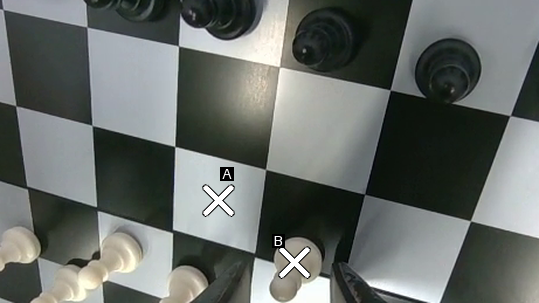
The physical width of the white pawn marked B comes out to 14 mm.
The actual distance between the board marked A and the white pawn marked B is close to 34 mm.
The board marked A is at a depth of 154 mm.
